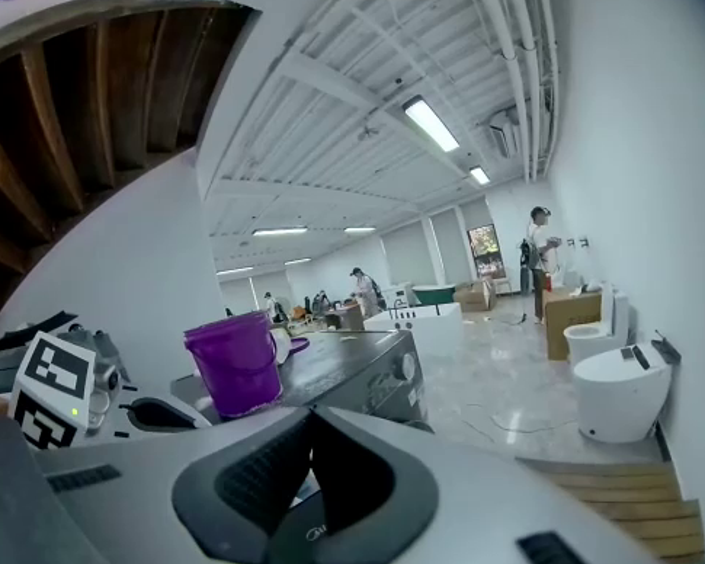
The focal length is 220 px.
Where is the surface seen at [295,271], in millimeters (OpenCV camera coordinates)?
(-1355, -275, 5139)

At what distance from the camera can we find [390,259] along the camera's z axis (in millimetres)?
5444

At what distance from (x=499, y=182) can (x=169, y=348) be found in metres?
6.058

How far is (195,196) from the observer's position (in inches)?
60.12

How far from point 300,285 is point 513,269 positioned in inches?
192.07

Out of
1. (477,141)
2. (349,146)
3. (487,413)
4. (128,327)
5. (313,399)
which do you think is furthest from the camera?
(477,141)

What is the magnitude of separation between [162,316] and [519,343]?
3.845m

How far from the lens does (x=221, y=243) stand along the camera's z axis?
372.8 centimetres

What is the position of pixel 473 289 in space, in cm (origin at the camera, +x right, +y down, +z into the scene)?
(254.9, 13.6, 443.3)

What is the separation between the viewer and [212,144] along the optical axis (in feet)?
4.631

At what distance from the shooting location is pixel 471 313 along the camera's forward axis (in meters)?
4.433

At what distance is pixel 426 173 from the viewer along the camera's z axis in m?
3.802

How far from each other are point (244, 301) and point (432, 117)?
4323 millimetres

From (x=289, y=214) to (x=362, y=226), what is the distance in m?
1.748

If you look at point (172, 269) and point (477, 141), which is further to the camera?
point (477, 141)

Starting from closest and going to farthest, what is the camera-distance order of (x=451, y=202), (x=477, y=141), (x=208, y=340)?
(x=208, y=340)
(x=477, y=141)
(x=451, y=202)

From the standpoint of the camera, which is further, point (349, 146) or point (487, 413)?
point (349, 146)

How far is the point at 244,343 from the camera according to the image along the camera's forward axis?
1.047ft

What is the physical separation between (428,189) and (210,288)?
4.692 metres

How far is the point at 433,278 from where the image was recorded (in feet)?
16.664

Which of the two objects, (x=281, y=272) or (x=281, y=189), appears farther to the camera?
(x=281, y=272)

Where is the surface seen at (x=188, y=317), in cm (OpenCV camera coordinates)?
(-123.4, 25.3, 135.7)

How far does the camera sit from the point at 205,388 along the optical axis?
45.0cm
